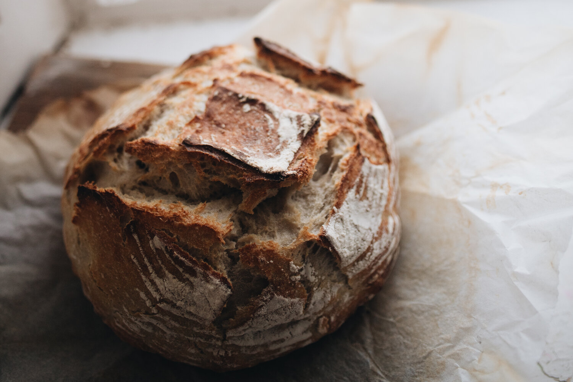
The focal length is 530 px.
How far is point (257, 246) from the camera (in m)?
0.313
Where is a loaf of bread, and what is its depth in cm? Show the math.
Location: (233, 207)
Endpoints: (80, 276), (389, 135)
Apparent size = sqrt((389 - 80)^2 + (276 - 135)^2) = 340 px
Physical size: about 21.0 cm
Depth = focal length * physical size / apparent size = 530 * 21.0 / 340 = 32.7 cm
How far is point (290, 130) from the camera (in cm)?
32.5
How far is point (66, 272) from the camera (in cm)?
39.5
